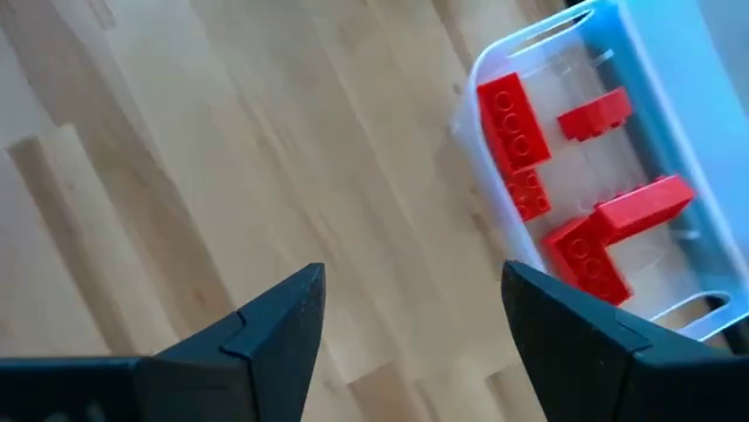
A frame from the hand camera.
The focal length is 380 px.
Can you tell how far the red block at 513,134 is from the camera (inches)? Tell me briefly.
Relative to the camera, the red block at 513,134 sits at a depth of 10.1 in.
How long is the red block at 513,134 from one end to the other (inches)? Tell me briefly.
From one end to the other, the red block at 513,134 is roughly 2.5 in.
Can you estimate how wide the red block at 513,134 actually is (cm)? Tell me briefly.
The true width of the red block at 513,134 is 3.5 cm.
